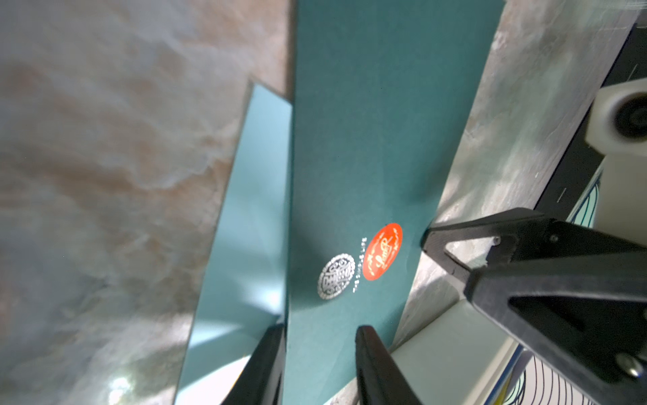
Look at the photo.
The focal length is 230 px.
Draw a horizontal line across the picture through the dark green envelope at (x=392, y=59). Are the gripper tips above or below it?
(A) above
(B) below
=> (B)
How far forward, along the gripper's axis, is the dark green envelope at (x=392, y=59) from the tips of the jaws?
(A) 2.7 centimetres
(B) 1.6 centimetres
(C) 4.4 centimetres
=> (A)
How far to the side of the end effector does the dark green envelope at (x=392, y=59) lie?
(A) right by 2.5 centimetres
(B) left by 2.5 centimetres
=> (A)
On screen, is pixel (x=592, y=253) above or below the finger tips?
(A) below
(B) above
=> (B)
